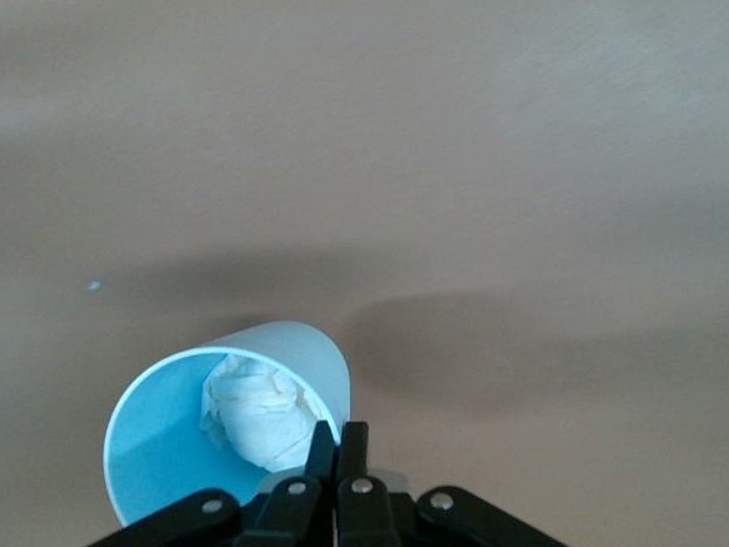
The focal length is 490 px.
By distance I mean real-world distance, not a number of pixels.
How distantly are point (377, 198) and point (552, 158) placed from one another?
0.095 m

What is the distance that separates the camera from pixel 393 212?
0.267 m

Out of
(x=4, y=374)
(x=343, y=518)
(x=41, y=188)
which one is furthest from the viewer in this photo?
(x=4, y=374)

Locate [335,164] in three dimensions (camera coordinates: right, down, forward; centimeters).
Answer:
(-1.6, -6.0, 26.6)

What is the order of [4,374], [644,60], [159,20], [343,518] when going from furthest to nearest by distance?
[4,374] → [159,20] → [644,60] → [343,518]

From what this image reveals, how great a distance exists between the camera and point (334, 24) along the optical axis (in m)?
0.252

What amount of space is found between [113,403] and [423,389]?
7.53 inches

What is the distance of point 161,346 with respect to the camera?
29.3cm

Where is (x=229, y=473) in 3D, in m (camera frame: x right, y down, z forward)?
(-0.060, 0.089, 0.217)

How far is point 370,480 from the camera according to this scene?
0.390 feet

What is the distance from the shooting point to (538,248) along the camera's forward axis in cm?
26.1

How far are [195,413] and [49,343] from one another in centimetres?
14.3

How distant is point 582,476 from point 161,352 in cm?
26.1

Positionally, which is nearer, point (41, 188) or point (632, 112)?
point (632, 112)

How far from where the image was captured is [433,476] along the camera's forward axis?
0.966 ft

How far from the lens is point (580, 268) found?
0.853 feet

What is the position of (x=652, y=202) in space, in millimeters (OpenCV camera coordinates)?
(151, -37, 249)

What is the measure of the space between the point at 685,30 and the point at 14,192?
375 millimetres

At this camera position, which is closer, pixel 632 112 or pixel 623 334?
pixel 632 112

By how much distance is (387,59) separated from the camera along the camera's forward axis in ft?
0.827

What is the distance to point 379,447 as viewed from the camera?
0.295 meters

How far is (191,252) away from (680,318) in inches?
10.88
